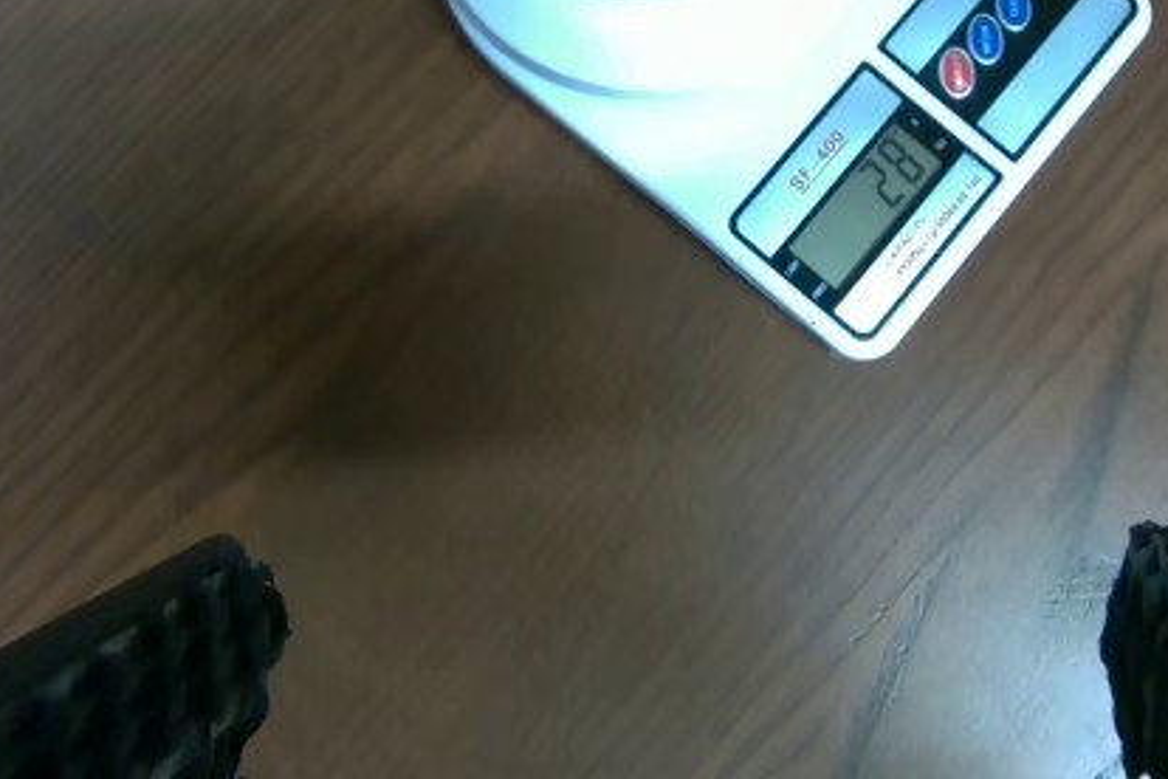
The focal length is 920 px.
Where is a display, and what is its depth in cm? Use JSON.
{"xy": [881, 187], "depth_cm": 27.7}
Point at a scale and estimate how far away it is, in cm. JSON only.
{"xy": [833, 100], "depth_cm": 27.9}
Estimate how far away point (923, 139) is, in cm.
27.9
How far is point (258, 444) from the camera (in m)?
0.289
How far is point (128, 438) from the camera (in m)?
0.291
